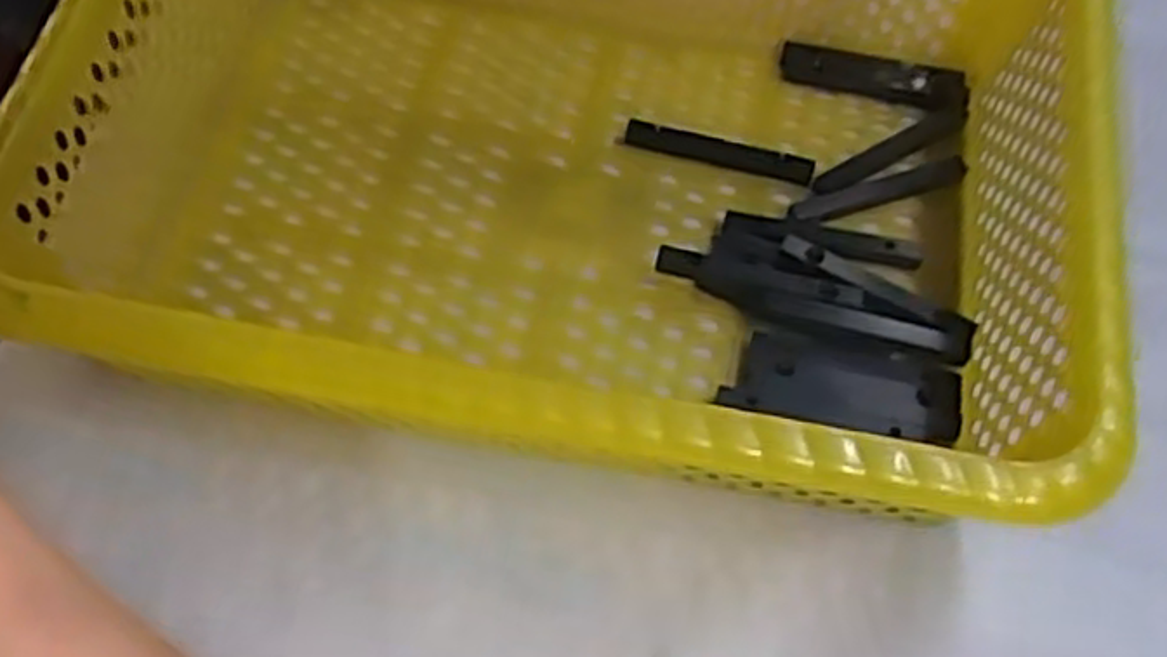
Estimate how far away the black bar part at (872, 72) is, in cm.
48.7
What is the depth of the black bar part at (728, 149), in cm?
47.0
